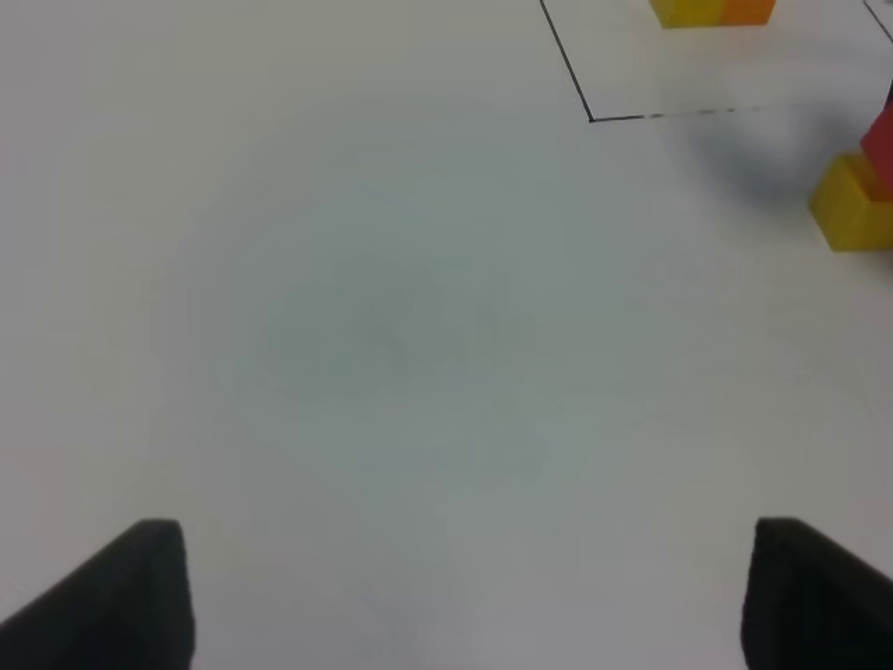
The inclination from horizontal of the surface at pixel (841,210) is 85 degrees.
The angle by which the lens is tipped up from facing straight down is 36 degrees.
